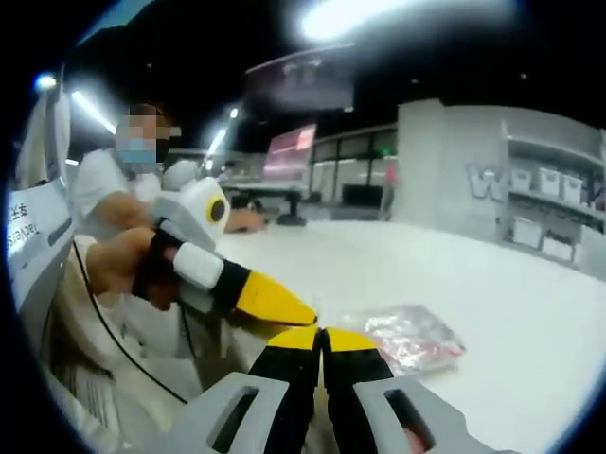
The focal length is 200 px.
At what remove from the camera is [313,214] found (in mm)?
2467

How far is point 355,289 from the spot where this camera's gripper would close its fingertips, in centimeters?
11.7

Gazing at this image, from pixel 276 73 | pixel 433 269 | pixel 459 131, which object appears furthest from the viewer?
pixel 459 131

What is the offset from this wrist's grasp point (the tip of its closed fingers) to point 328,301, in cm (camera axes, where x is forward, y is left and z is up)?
(7.6, -0.3, -1.4)

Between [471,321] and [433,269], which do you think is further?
[433,269]

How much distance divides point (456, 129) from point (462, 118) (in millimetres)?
217

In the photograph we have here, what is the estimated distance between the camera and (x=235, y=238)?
411 mm

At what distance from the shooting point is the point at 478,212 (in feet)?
6.39

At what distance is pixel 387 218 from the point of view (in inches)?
111.42

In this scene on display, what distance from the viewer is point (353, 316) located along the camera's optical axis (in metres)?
0.18

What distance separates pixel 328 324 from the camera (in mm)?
163

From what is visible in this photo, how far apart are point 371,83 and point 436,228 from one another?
93.33 inches

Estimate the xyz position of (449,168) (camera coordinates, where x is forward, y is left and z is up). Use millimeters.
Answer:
(2216, -1866, 929)

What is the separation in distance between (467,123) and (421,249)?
2859 millimetres

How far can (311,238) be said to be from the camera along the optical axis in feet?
1.60

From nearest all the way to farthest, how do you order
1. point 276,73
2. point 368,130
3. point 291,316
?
point 291,316 < point 276,73 < point 368,130

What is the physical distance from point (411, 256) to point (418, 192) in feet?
8.26

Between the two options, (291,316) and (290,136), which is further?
(290,136)

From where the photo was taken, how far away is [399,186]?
8.912ft

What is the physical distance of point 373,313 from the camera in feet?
0.61

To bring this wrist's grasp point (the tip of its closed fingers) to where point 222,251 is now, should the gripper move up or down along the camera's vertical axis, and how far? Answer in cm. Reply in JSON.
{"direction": "up", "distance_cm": 2.9}

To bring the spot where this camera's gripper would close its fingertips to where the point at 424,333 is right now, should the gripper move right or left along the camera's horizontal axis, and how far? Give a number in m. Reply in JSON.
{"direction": "right", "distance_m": 0.090}

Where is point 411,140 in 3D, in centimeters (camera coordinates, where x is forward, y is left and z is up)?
(250.4, -144.6, 142.4)

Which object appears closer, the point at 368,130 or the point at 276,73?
the point at 276,73

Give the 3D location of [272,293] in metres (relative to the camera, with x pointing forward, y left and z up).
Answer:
(0.130, 0.028, -0.039)

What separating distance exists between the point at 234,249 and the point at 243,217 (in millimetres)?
173

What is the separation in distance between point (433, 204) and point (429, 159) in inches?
25.67
